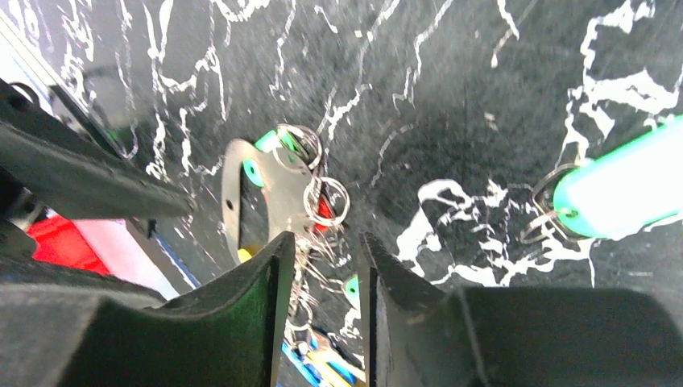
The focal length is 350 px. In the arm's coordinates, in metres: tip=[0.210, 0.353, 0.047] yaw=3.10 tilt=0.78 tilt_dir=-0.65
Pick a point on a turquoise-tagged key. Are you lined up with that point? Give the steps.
Turquoise-tagged key: pixel (618, 193)
Going straight down, the gripper lands at: (364, 211)
Gap right in the picture ≈ 0.092 m
Gap up in the picture ≈ 0.038 m
Picture right, in the arm's axes = (cos(yaw), sin(yaw)) = (cos(3.10), sin(3.10)) = (-0.999, 0.042)
Picture up, in the arm's axes = (-sin(yaw), cos(yaw)) = (-0.042, -0.999)
Move = gap right × picture right + gap up × picture up = 0.092 × (-0.999, 0.042) + 0.038 × (-0.042, -0.999) = (-0.094, -0.034) m
New position = tip + move = (0.210, 0.353) + (-0.094, -0.034) = (0.116, 0.319) m
Length of the move = √((-0.094)² + (-0.034)²) = 0.100 m
Lined up (within 0.02 m)? 0.100 ≥ 0.02, so no
